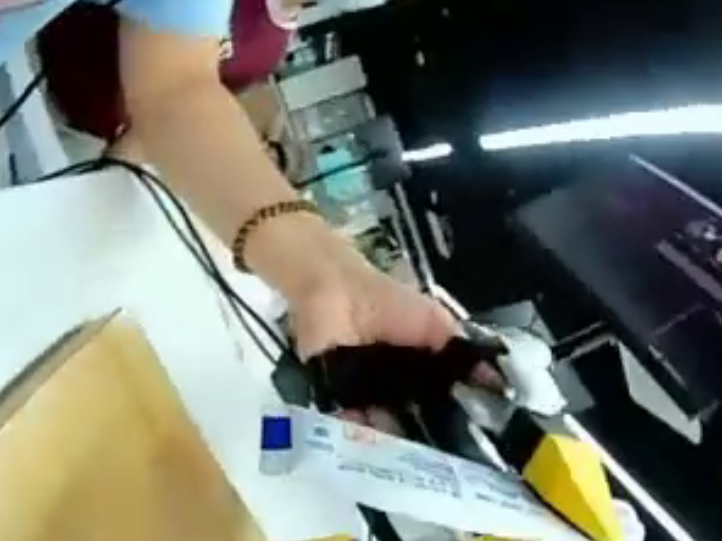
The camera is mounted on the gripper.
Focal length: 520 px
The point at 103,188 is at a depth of three hundred forty-five millimetres.
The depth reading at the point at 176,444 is two hundred forty-nine millimetres.
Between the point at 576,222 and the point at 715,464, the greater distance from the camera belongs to the point at 715,464.
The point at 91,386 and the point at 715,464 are three thousand nine hundred ninety-two millimetres apart.
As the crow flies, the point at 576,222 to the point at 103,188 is eight hundred fifty-eight millimetres.
